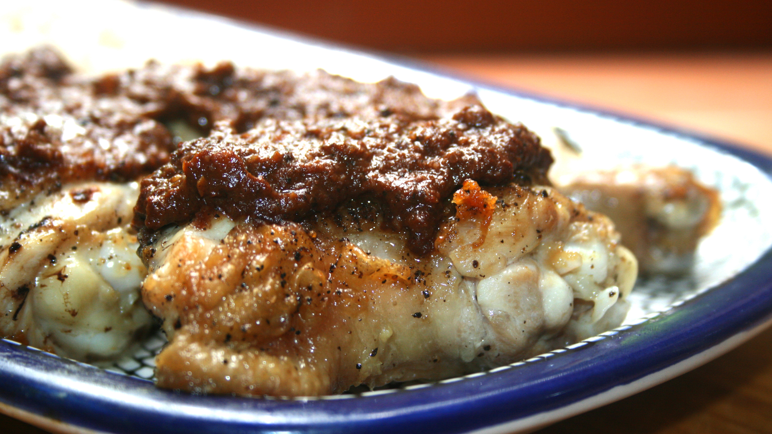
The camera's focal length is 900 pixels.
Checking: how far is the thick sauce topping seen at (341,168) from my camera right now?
Depth: 174 mm.

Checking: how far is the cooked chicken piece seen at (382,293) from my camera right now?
Depth: 169 mm.

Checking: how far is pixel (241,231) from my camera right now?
Depth: 166 mm.

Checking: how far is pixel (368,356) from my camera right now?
Depth: 167 mm.

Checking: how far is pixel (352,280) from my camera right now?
Depth: 169 mm.

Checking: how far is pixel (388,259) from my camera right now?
Depth: 172 mm.

